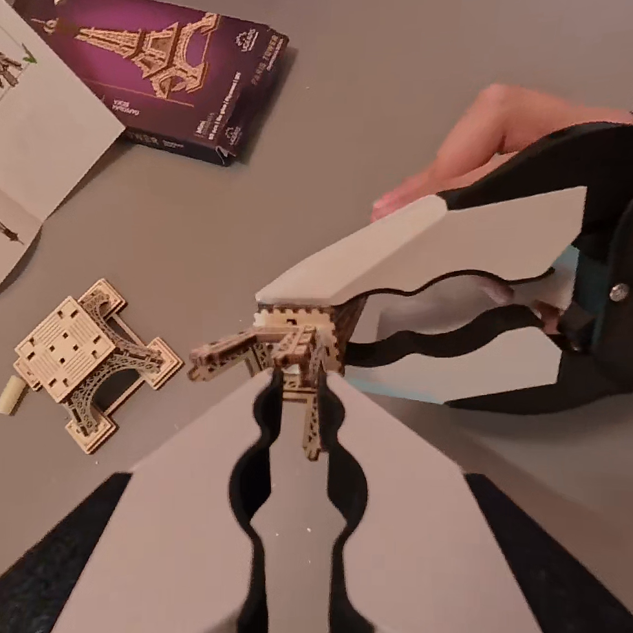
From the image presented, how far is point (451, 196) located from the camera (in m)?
0.163

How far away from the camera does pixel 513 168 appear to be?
0.525ft

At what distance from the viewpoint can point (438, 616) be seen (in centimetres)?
6.4

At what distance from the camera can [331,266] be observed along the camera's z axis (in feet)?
0.553

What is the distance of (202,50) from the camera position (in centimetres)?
39.0

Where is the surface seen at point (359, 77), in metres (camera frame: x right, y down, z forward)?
(0.027, -0.149, 0.388)

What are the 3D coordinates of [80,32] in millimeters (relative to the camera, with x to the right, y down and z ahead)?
(-164, -188, 409)

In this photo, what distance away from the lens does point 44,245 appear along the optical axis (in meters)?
0.375

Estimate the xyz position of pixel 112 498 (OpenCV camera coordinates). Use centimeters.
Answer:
(-3.5, 3.2, 8.5)

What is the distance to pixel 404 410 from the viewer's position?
0.304m

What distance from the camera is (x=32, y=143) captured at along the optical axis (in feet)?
1.192

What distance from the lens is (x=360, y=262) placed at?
0.546 ft
